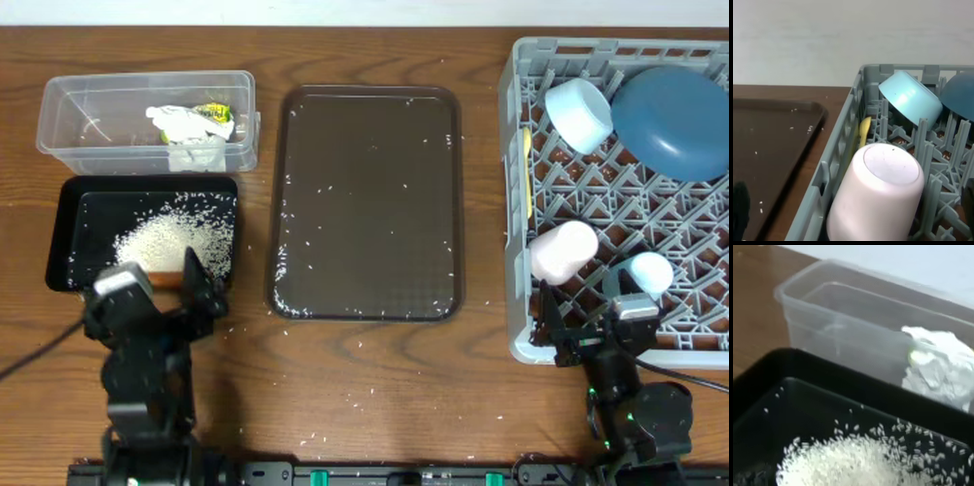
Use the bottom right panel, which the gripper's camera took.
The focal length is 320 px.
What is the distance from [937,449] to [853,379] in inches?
4.82

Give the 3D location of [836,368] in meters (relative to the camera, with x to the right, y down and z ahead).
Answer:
(-0.017, 0.004, 0.373)

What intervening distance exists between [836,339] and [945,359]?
0.124 metres

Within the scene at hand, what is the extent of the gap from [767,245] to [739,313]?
269 mm

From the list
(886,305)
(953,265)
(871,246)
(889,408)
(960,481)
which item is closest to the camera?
(960,481)

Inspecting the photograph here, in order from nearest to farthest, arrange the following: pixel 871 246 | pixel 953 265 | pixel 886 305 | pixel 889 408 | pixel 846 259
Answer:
pixel 889 408
pixel 886 305
pixel 953 265
pixel 871 246
pixel 846 259

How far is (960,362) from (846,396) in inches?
5.75

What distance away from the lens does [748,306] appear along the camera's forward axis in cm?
53.5

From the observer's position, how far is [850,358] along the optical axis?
0.374m

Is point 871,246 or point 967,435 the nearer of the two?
point 967,435

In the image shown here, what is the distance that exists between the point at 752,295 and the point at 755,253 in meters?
0.175

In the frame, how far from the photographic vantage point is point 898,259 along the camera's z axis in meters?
0.595

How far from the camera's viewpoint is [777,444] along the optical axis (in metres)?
0.340

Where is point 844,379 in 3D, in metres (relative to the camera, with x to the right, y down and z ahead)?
(-0.009, 0.016, 0.376)

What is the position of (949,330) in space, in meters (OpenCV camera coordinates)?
(0.135, -0.049, 0.431)

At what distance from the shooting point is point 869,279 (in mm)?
452

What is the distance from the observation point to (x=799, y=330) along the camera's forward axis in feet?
1.278

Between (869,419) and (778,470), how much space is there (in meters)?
0.106

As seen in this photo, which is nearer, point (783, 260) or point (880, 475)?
point (880, 475)

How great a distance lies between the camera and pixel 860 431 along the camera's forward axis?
0.352m

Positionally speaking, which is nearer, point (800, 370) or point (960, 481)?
point (960, 481)

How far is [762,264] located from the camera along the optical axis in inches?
25.67

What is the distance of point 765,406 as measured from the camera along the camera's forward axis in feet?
1.236
